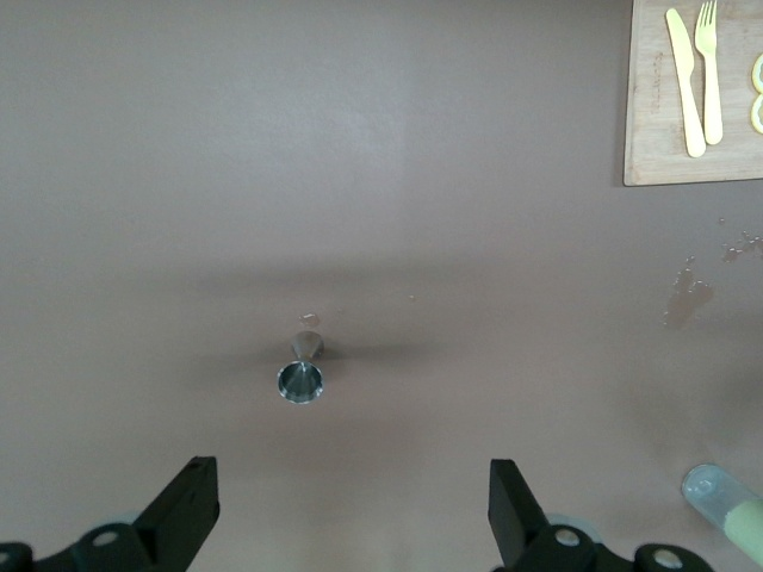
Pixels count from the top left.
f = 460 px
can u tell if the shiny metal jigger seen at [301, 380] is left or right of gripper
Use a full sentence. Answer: Aligning the TCP with the shiny metal jigger seen at [301, 380] requires a shift to the left.
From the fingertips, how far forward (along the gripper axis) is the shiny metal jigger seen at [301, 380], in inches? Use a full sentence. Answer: Moving straight along its axis, the tool tip reaches the level of the shiny metal jigger seen at [301, 380] after 13.2 in.
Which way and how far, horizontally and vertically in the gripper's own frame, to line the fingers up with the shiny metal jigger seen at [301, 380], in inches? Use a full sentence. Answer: In the gripper frame, pointing the fingers straight at the shiny metal jigger seen at [301, 380] calls for a shift of 3.2 in to the left and 2.6 in down.
